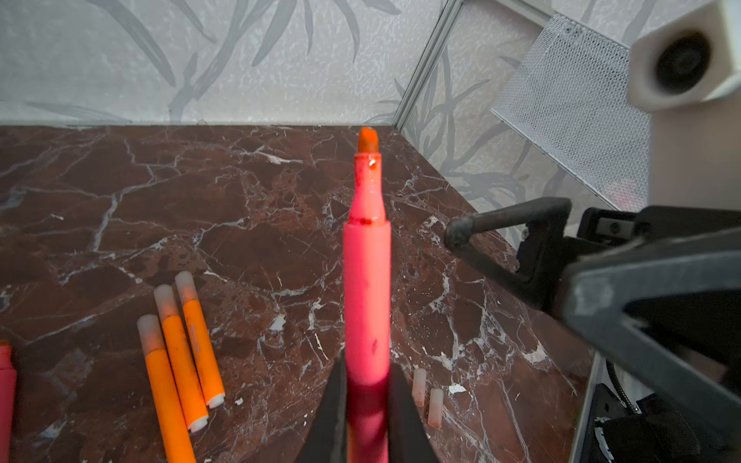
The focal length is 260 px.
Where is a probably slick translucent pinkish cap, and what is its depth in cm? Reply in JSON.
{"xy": [183, 278], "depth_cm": 27.9}
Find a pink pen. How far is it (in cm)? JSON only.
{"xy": [366, 230], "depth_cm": 7.5}
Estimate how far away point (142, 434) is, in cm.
20.6
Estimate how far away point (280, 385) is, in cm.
26.4
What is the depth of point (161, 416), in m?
0.21
